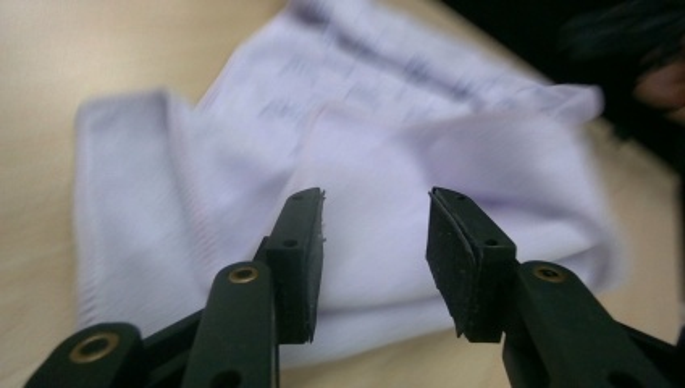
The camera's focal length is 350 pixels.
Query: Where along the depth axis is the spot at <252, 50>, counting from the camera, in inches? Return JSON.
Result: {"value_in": 10.8}
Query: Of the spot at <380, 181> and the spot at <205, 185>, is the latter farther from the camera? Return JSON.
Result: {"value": false}
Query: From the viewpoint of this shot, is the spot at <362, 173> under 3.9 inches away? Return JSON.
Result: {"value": false}
